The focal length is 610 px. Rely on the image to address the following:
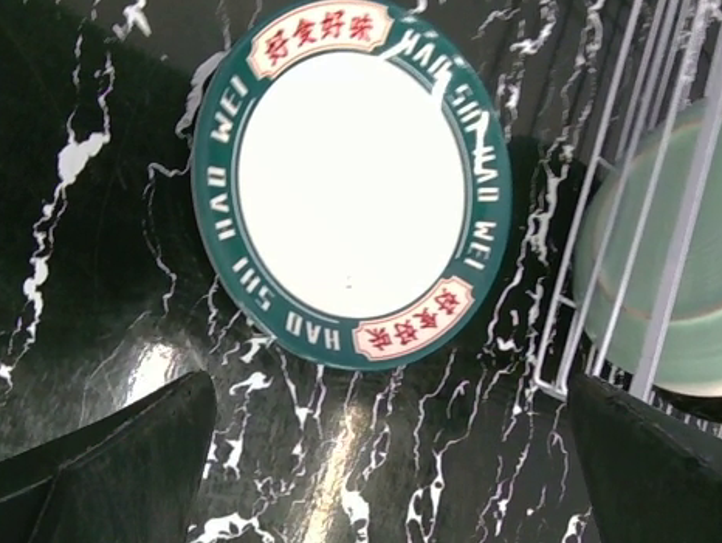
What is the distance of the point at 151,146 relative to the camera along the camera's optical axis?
0.969 ft

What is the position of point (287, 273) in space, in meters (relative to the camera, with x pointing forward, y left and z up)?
(0.324, 0.038, -0.002)

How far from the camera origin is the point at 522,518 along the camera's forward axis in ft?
1.421

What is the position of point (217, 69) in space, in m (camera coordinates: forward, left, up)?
(0.311, 0.070, 0.100)

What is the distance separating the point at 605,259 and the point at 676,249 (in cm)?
5.7

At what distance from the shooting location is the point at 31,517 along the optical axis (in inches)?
2.95

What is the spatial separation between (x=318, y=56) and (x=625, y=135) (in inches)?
10.49

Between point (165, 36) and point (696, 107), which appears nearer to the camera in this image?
point (165, 36)

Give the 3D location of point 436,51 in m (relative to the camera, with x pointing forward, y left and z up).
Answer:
(0.356, -0.044, 0.127)

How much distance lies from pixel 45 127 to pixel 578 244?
1.091ft

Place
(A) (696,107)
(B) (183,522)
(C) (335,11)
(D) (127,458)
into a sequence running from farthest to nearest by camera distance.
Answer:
(A) (696,107), (C) (335,11), (B) (183,522), (D) (127,458)

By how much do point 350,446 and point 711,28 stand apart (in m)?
0.499

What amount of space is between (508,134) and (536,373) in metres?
0.170

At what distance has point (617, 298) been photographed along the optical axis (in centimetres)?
35.6

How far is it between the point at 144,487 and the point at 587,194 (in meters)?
0.391

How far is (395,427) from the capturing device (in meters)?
0.372

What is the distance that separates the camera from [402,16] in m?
0.340

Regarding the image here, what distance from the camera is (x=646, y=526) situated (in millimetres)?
98

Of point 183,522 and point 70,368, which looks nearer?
point 183,522

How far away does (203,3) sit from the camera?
1.008 ft

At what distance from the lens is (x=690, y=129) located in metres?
0.366

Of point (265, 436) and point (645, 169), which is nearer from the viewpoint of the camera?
point (265, 436)

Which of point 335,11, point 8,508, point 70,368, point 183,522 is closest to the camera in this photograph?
point 8,508
